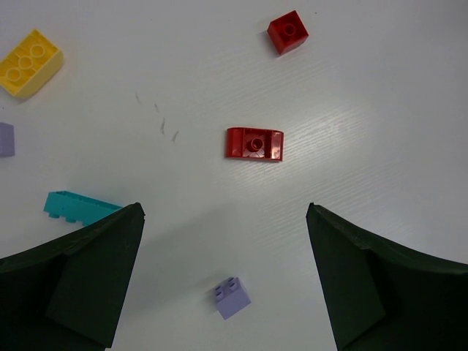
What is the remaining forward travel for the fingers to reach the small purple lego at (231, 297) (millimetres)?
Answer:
8 mm
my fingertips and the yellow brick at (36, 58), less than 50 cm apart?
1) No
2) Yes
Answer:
2
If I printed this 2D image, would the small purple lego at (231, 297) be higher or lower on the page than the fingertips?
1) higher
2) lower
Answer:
2
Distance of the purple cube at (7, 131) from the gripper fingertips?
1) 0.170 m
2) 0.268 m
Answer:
2
